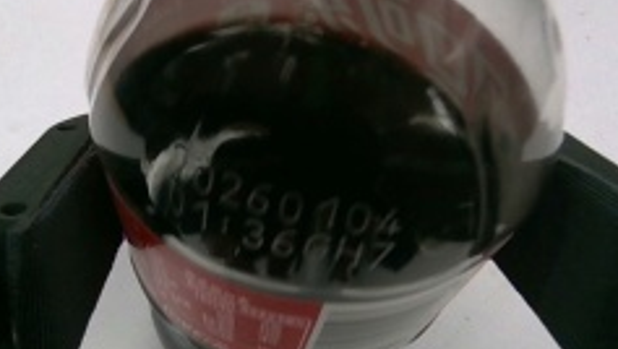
- The spot at pixel (243, 272) and the spot at pixel (601, 134): which of them is farther from the lens?
- The spot at pixel (601, 134)
- So how far away from us is the spot at pixel (408, 196) in this picture in cm?
- ~7 centimetres
- What's the 3D distance the spot at pixel (40, 326) to the spot at pixel (408, 196) in cm?
- ~5 centimetres
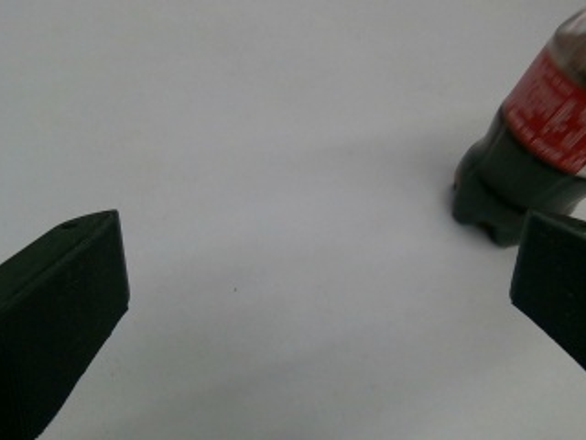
- The spot at pixel (268, 99) and the spot at pixel (398, 19): which of them is farther from the lens?
- The spot at pixel (398, 19)
- So how far away from us is the spot at pixel (504, 19) in this picture in cm?
- ~45 centimetres
- What's the 3D distance the spot at pixel (54, 198) to the spot at pixel (398, 19) in cm?
- ~36 centimetres
